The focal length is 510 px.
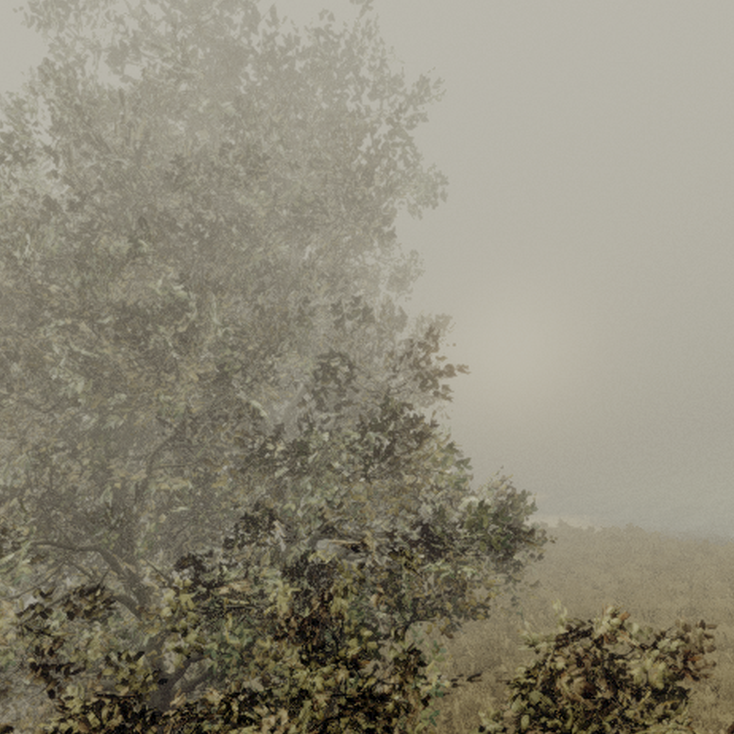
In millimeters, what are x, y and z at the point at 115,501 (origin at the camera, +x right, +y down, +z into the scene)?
(-4435, 2375, 8460)

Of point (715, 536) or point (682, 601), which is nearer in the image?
point (682, 601)

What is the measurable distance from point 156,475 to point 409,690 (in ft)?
19.2

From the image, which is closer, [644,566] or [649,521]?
[644,566]

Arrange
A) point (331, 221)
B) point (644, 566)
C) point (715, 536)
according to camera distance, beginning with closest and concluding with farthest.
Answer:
1. point (331, 221)
2. point (644, 566)
3. point (715, 536)

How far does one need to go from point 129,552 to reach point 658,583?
49.6 ft

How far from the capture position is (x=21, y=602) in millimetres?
4189

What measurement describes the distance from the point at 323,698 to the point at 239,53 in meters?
10.8

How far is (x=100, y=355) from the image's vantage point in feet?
24.1

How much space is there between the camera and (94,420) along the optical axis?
28.9ft

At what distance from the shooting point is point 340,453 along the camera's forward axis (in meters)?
10.2

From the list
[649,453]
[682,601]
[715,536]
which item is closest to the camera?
[682,601]

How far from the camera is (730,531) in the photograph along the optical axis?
21.3 meters

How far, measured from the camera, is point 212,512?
10.6 m

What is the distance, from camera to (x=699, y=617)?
13.0 meters

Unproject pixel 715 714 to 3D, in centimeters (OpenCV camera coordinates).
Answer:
(595, 600, 870)

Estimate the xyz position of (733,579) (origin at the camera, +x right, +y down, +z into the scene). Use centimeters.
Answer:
(1041, 615, 1485)

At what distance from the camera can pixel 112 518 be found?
7.45 metres

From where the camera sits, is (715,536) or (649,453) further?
(649,453)

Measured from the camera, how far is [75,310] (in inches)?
264
